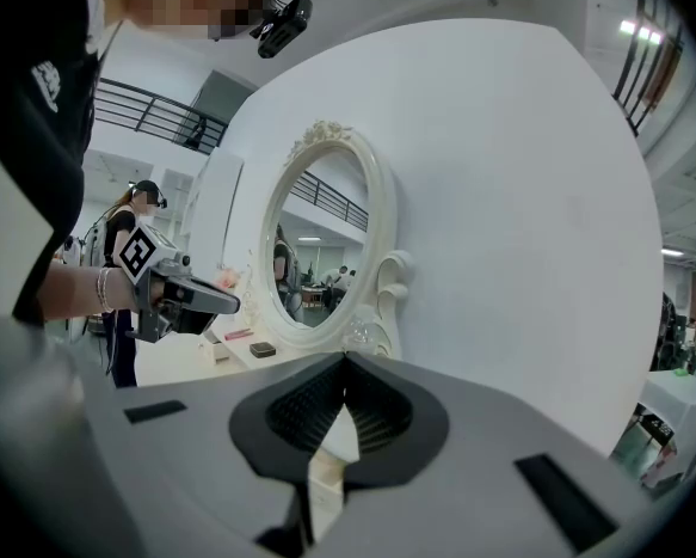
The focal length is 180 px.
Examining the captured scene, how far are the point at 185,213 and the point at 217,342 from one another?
1.777m

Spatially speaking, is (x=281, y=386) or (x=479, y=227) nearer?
(x=281, y=386)

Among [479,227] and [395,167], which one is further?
[395,167]

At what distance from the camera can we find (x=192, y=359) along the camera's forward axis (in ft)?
1.649

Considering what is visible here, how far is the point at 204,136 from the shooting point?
2.213 metres

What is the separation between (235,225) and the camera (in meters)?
1.052

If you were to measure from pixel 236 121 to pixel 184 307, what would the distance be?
3.293 metres

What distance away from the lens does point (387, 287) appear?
33.8 centimetres

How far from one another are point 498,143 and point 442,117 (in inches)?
5.91

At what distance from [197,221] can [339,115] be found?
113.6 centimetres

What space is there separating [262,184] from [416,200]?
0.870m

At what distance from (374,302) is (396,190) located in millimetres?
262

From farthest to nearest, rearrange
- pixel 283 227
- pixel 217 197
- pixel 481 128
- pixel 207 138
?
pixel 207 138
pixel 217 197
pixel 283 227
pixel 481 128

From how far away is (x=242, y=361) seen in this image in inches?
17.85

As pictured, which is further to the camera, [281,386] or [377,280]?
[377,280]

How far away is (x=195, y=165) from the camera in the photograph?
214.1 cm

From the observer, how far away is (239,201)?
1.067 meters

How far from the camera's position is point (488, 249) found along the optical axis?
27.6cm

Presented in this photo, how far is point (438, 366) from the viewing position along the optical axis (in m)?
0.321

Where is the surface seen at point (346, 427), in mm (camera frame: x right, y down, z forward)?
(-3, 278, 289)

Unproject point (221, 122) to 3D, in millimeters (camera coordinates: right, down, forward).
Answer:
(-2457, -2951, 2304)

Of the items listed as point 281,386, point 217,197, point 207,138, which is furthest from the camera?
point 207,138

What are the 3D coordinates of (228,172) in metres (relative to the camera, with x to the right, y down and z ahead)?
(-0.907, -0.788, 1.083)
